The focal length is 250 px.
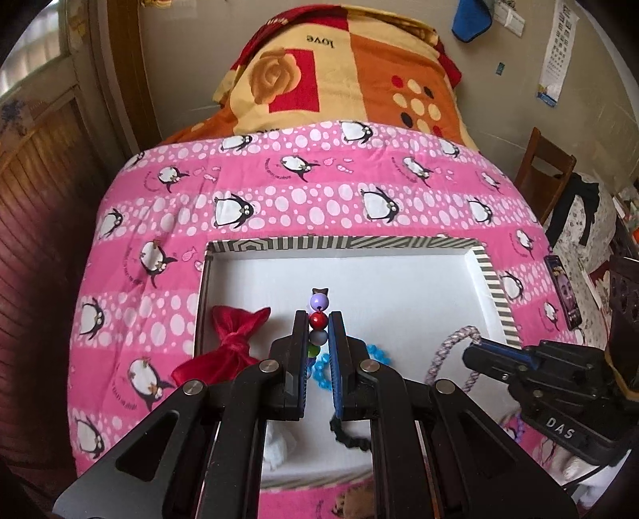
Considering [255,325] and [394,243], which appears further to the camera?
[394,243]

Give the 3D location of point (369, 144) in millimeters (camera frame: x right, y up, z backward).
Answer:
(84, 185, -354)

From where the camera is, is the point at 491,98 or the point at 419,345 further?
the point at 491,98

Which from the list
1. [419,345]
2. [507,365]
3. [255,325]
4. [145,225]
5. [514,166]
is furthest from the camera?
[514,166]

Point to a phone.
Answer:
(563, 295)

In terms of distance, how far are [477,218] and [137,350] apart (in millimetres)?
499

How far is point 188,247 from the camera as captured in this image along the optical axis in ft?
0.87

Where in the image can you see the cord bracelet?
(455, 343)

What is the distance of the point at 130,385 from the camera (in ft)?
0.56

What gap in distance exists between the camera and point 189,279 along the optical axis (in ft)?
0.80

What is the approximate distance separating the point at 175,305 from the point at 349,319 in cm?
18.3

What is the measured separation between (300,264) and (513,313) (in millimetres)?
307

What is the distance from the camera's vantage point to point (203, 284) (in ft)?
0.69

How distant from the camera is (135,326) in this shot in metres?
0.20

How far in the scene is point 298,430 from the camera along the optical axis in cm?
17.9

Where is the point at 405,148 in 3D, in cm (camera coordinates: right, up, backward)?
(15.1, 19.0, -36.5)

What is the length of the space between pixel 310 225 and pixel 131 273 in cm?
22.8

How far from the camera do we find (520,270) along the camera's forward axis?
30.6cm

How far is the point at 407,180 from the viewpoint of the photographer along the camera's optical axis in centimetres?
34.4

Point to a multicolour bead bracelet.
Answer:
[318, 319]
